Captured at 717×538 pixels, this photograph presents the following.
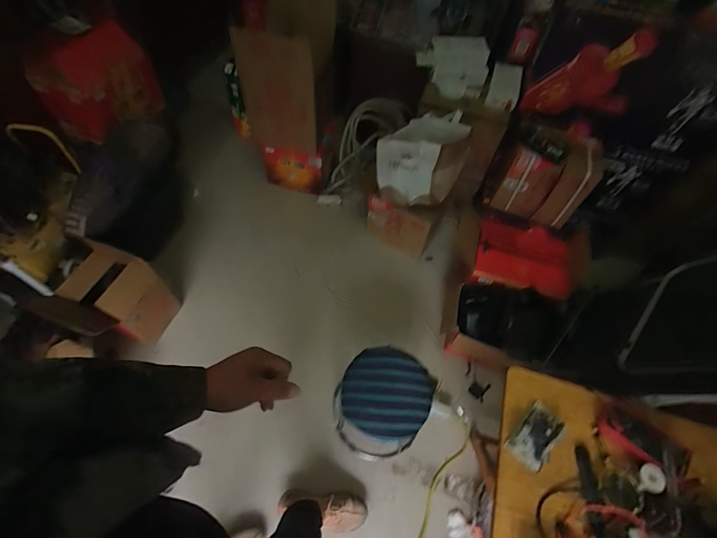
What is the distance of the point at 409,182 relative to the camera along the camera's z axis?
1470 millimetres

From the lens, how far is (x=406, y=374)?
3.765 feet

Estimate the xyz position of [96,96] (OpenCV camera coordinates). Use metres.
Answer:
(-1.040, -0.687, 1.423)

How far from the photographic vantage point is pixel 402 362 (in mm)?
1166

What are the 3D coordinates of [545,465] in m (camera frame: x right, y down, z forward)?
(0.435, 0.457, 0.832)

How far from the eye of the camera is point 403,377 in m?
1.141

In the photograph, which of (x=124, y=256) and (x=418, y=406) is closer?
(x=418, y=406)

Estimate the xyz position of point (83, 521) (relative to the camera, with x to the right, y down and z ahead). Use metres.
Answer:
(-0.198, 0.182, 0.258)

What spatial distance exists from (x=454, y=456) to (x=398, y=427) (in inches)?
14.82

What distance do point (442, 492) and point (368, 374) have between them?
55.1cm

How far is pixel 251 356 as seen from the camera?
46.1cm

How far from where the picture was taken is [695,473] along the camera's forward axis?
2.825 ft

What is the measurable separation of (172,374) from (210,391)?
0.157ft

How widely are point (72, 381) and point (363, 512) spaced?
111.3 cm

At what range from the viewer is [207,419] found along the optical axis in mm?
1358

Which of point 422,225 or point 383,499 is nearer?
point 383,499

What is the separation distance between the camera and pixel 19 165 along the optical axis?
130.9cm

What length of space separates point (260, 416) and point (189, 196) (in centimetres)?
110.3

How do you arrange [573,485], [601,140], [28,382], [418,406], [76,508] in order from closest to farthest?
[76,508] → [28,382] → [573,485] → [418,406] → [601,140]

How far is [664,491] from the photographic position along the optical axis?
76.7cm

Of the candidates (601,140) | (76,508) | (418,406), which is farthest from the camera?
(601,140)

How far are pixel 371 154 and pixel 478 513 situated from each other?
166.5 cm

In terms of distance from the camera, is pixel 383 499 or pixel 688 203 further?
pixel 688 203
